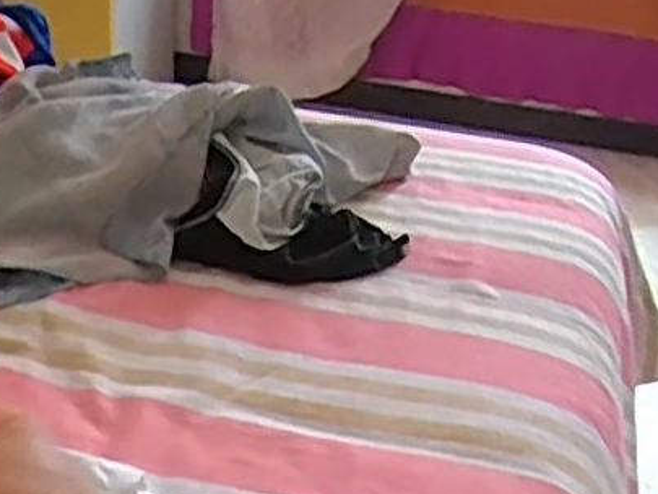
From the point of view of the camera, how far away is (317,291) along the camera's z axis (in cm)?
87.5

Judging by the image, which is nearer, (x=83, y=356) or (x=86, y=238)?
(x=83, y=356)

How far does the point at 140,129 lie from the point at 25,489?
65.9 centimetres

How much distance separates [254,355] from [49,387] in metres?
0.153

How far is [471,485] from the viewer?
635 mm

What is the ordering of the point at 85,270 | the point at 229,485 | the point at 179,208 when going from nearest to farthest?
the point at 229,485, the point at 85,270, the point at 179,208

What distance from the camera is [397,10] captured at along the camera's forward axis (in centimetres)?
263.2

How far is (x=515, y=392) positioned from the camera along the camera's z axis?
0.750 m

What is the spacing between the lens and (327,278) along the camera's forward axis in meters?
0.892

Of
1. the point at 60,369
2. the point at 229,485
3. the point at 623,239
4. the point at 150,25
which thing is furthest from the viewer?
the point at 150,25

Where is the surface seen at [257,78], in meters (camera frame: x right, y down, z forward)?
(-0.194, -0.457, 2.791)

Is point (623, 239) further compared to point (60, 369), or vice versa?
point (623, 239)

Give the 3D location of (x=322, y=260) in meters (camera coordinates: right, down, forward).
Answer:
(-0.006, 0.012, 0.890)

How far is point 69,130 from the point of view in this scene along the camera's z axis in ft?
3.177

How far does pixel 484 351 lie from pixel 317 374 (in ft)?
0.470

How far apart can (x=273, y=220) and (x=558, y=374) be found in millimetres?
285

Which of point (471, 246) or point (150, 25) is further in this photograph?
point (150, 25)

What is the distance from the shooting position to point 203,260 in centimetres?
88.7

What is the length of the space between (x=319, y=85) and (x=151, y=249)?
79.63 inches

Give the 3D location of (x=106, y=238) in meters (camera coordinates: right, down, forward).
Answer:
(-0.197, -0.008, 0.909)

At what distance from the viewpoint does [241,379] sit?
2.435ft

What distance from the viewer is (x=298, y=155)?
0.971 metres

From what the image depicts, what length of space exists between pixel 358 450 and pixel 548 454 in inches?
5.25
